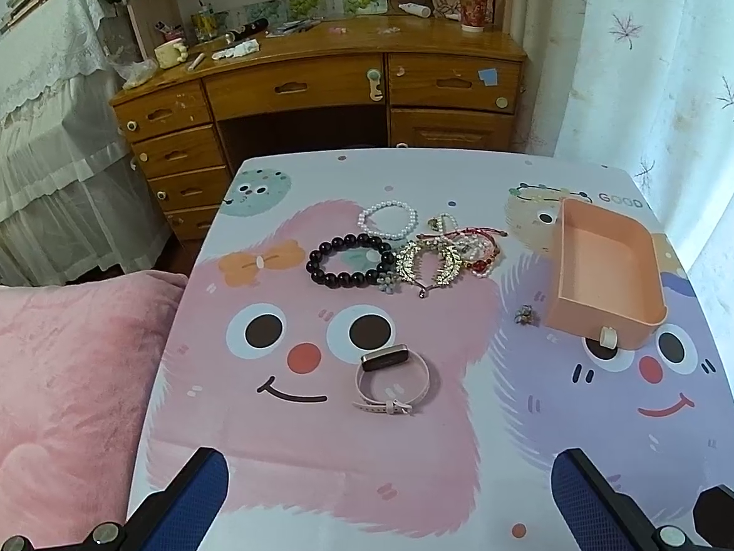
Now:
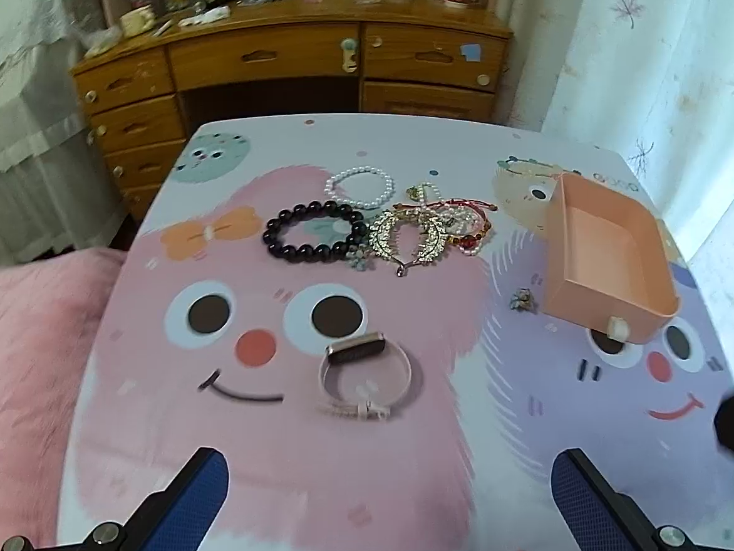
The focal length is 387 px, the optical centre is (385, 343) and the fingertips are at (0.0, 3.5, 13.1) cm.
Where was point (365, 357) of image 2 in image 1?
[392, 365]
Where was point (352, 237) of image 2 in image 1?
[381, 266]
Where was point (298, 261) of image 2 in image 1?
[337, 286]
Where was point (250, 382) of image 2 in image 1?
[299, 385]
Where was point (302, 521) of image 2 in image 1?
[341, 495]
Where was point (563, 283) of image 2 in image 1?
[558, 300]
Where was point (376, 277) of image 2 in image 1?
[402, 299]
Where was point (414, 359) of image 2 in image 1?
[432, 366]
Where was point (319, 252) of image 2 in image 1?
[354, 278]
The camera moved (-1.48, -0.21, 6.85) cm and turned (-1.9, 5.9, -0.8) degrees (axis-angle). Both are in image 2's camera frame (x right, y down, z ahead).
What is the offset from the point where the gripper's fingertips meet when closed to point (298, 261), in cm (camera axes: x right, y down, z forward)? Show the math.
Match in image 1: (337, 286)
Lens distortion: too large to triangulate
Depth: about 33.9 cm
Right of the camera: about -7.9 cm
Down from the camera: about -7.5 cm
From the fingertips = (right, down, depth) - fingertips = (-7.9, -7.5, 33.9) - (0.0, 3.5, 13.1) = (-7.9, -11.0, 20.8) cm
If I closed now, would that point be between the fingertips? no
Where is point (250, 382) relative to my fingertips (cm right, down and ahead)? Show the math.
Match in image 1: (299, 385)
Lens distortion: small
With the camera's turn undone = (299, 385) rotated by (1.9, -5.9, 0.8) degrees = (256, 372)
Shift in y = 372 - 382 = -10 px
Pixels from centre = 372 - 343 = 29 px
Depth = (focal length * move down - pixels from centre * move ahead) / shift = (387 * (-0.21) - 29 * 6.85) / (-10) = (-81.27 - 198.65) / (-10) = -279.92 / (-10) = 28.0 cm
Right of the camera: about -10.3 cm
Down from the camera: about 2.9 cm
From the fingertips = (right, down, depth) - fingertips = (-10.3, 2.9, 28.0) - (0.0, 3.5, 13.1) = (-10.3, -0.6, 14.9) cm
If I closed now, would that point be between the fingertips? no
